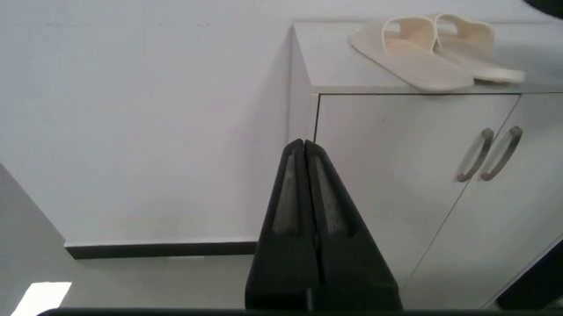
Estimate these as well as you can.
Query: Where along the depth axis is the point at (x=411, y=143), counting from the camera? A rough figure will do.
Result: 0.24 m.
Query: How far back is the point at (x=155, y=269) relative to the point at (x=518, y=12), as seen by the camera? A rough figure will do.
Result: 0.27 m.
Query: Camera-to-point at (x=20, y=63) range? A rough figure will do.
Result: 0.36 m.
